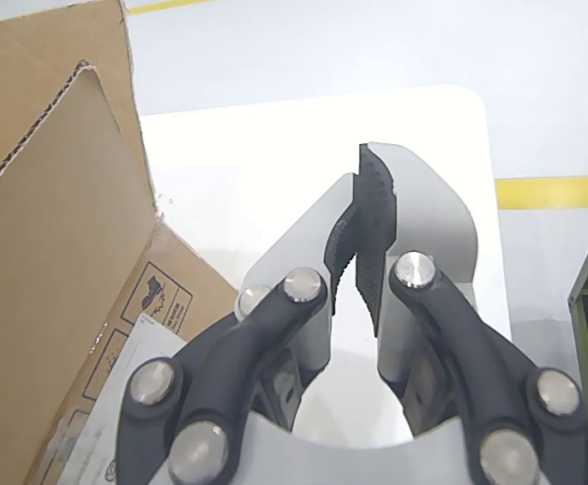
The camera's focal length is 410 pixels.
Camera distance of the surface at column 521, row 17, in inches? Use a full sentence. Relative to the camera, the surface at column 521, row 17 sits at a depth of 53.3 in.
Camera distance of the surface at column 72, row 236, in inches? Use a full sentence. Relative to the camera, the surface at column 72, row 236 sits at a depth of 6.7 in.
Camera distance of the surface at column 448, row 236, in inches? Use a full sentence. Relative to the camera, the surface at column 448, row 236 sits at a depth of 3.9 in.
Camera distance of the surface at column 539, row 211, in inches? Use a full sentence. Relative to the camera, the surface at column 539, row 211 sits at a depth of 37.8 in.
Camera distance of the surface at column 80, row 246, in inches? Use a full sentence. Relative to the camera, the surface at column 80, row 246 sits at a depth of 7.0 in.
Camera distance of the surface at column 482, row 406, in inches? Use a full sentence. Relative to the camera, the surface at column 482, row 406 sits at a depth of 2.6 in.
